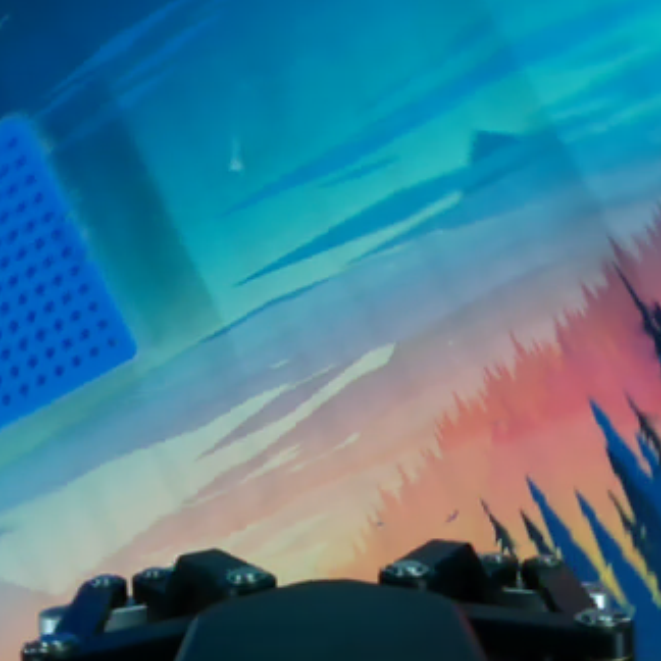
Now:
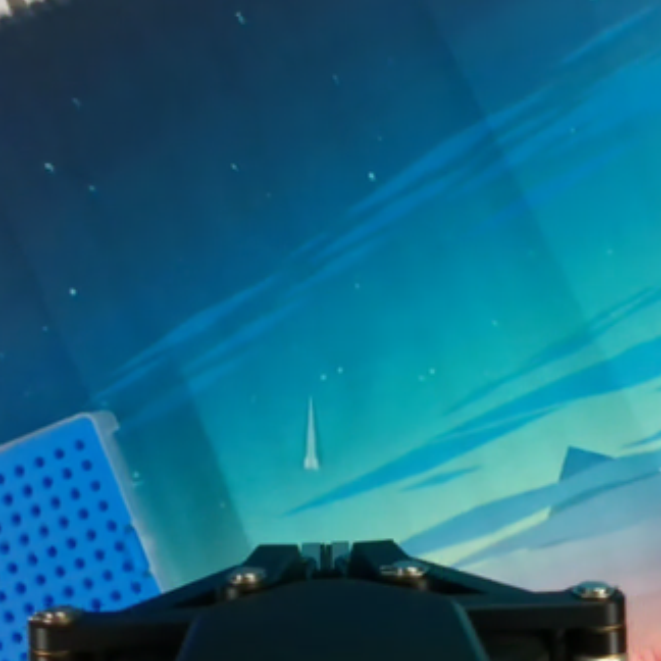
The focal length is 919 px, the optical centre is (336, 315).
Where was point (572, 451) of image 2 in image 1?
[481, 135]
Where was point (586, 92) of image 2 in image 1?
out of view
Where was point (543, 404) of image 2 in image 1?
[451, 94]
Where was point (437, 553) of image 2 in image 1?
[361, 242]
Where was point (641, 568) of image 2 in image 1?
[548, 236]
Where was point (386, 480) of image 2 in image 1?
[309, 177]
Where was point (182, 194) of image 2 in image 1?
out of view
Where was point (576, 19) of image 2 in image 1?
out of view
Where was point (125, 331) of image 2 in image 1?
[53, 57]
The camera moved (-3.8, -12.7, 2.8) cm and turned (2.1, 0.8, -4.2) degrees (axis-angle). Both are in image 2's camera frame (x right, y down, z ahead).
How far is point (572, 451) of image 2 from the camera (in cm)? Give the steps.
Match in image 1: (481, 135)
Lens distortion: small
With the camera's turn undone = (481, 135) rotated by (-2.1, -0.8, 4.2) degrees = (478, 181)
Disparity in y = 181 - 451 = -270 px
Pixels from centre = 181 - 315 = -134 px
Depth = (focal length * move down - pixels from centre * move ahead) / disparity = (919 * (-12.7) - (-134) * 2.8) / (-270) = (-11671.3 - (-375.2)) / (-270) = -11296.1 / (-270) = 41.8 cm
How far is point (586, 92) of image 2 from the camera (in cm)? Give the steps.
Match in image 1: out of view, so can't triangulate
Estimated depth: about 42.3 cm
